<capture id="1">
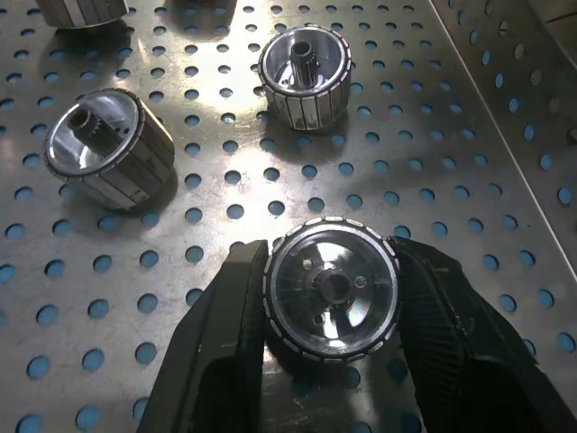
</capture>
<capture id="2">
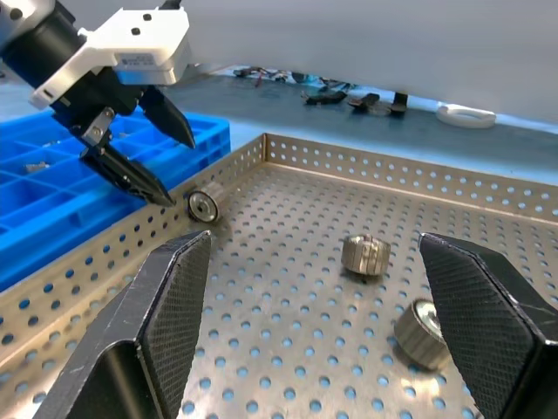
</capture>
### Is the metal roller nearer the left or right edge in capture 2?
right

